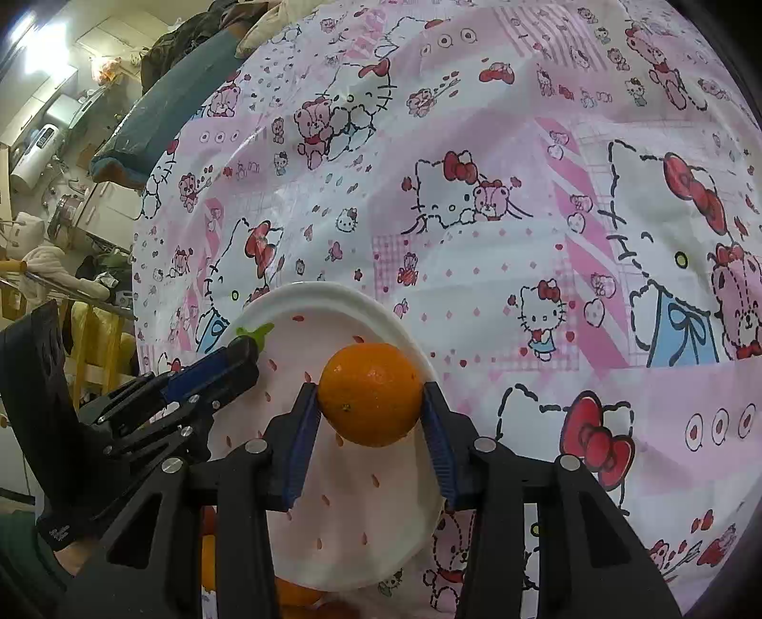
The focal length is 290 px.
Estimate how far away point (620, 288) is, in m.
0.103
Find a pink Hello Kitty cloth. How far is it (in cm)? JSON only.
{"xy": [536, 179], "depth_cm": 14.2}
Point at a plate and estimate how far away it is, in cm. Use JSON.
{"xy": [366, 510], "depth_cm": 14.5}
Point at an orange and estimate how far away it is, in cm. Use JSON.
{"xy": [369, 390], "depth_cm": 9.7}
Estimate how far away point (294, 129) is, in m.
0.230
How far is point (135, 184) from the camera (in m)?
0.295
